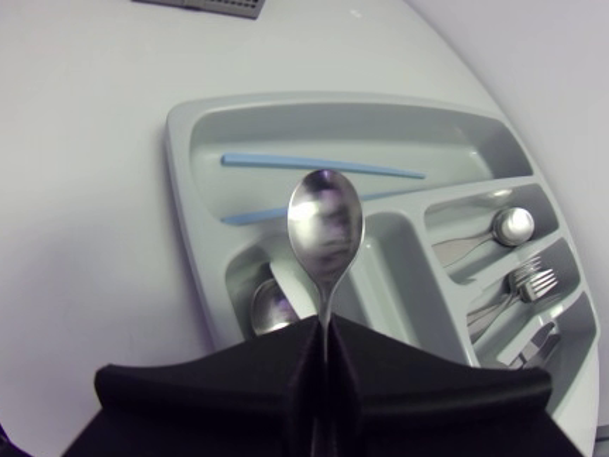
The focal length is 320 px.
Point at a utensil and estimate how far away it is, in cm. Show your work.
Position in the image: (274, 315)
Endpoints: (249, 316), (285, 298)
Apparent size = sqrt((285 - 249)^2 + (316 - 298)^2) = 40 px
True size ≈ 1.8 cm
Depth = focal length * true size / apparent size = 320 * 1.8 / 40 = 14.4 cm
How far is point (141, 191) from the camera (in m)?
0.16
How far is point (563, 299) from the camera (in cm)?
24.8
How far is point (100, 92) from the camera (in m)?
0.17
